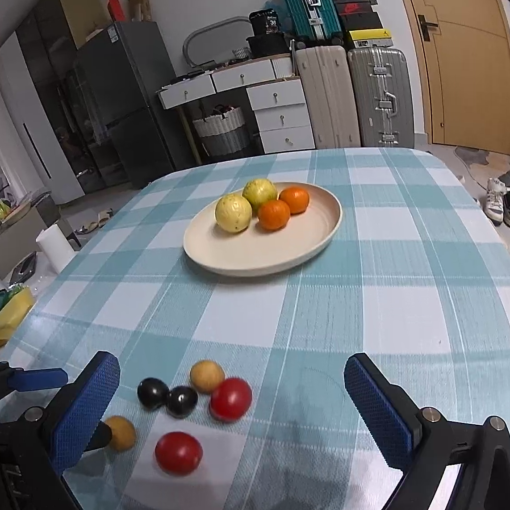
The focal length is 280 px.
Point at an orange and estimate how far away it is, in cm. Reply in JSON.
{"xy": [275, 214], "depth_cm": 31.0}
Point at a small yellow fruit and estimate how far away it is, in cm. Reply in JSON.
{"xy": [123, 429], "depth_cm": 17.2}
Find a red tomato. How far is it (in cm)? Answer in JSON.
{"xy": [178, 452], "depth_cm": 14.5}
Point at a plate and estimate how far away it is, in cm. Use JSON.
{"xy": [252, 252], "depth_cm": 31.2}
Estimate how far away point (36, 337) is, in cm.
31.9
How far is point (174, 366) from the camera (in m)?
0.23
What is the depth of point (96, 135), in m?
2.01
